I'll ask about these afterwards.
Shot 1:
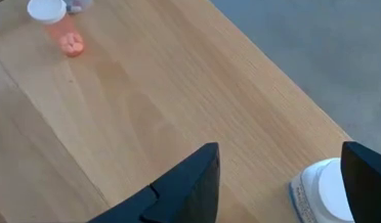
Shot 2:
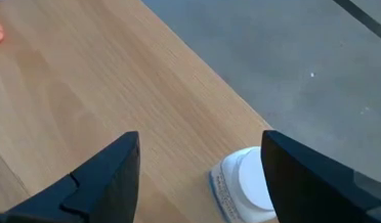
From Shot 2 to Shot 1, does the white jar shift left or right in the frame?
right
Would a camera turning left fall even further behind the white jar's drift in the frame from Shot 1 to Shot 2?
no
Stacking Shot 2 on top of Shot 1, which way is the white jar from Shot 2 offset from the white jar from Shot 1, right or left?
left
